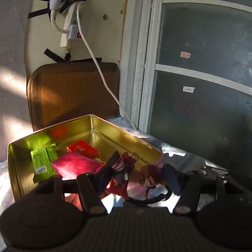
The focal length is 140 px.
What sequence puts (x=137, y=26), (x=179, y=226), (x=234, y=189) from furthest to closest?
(x=137, y=26)
(x=234, y=189)
(x=179, y=226)

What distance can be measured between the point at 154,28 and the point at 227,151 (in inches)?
19.35

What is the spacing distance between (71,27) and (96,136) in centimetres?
34.1

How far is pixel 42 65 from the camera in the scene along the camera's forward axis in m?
0.326

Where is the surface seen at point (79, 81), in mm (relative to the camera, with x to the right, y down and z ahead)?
(-144, -137, 413)

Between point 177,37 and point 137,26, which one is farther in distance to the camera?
point 137,26

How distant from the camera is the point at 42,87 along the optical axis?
1.094 ft

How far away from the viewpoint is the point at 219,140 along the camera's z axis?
1.319ft

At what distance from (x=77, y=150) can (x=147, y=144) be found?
0.601 ft

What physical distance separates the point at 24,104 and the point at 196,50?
1.706ft

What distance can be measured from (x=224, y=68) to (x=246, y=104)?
12.7cm

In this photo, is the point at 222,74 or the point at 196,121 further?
the point at 196,121

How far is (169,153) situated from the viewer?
39.6 centimetres

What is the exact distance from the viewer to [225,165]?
15.87 inches

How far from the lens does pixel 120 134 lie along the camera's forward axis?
1.283ft

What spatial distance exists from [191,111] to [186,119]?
36 mm

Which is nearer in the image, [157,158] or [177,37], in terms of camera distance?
[157,158]

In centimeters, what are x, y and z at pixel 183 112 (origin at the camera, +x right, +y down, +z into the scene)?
(19.6, -4.8, 46.3)

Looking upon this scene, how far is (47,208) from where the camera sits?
0.053 meters

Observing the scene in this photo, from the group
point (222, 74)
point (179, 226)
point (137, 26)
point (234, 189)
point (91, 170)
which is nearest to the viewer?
point (179, 226)

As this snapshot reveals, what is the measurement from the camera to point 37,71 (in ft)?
1.015

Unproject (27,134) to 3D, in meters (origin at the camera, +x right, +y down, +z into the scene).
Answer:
(-0.287, 0.020, 0.348)

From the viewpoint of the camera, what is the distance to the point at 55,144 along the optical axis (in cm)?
39.1
